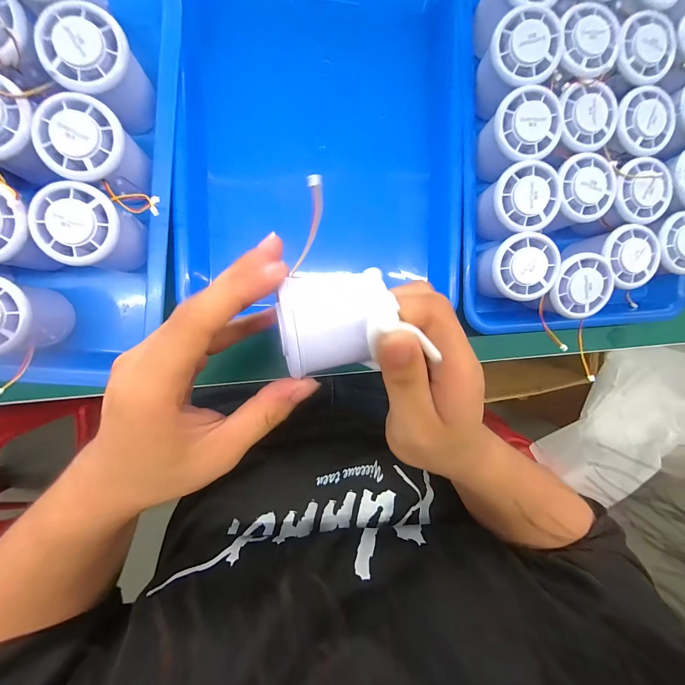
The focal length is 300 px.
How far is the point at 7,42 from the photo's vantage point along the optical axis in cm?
19.4

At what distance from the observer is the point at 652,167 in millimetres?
258

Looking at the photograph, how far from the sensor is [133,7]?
227 millimetres

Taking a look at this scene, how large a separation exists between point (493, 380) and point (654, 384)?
32.3 cm

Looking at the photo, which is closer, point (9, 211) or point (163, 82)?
point (9, 211)

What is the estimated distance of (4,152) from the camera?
7.86 inches

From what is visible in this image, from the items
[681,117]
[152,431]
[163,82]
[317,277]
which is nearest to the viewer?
[152,431]

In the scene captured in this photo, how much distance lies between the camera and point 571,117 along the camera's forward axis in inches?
9.70

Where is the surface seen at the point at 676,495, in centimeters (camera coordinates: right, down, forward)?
(87.9, 40.2, 77.8)

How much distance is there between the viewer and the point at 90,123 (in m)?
0.202

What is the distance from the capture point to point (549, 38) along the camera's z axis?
9.04 inches

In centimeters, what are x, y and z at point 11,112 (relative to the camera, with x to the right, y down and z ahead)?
(-22.1, -15.4, 19.7)

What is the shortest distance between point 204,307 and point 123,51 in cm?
21.8

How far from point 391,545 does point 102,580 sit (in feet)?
0.813

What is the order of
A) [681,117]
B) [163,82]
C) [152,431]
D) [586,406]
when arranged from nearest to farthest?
1. [152,431]
2. [163,82]
3. [681,117]
4. [586,406]

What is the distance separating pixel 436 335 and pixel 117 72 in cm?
28.0

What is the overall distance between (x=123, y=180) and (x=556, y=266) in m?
0.356

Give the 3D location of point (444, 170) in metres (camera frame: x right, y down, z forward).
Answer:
(0.095, -0.160, 0.276)

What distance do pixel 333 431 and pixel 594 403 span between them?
0.639 m

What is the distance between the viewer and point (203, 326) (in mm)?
132

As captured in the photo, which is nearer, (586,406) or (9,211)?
(9,211)

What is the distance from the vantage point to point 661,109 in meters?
0.250

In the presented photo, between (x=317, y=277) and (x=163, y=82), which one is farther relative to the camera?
(x=163, y=82)
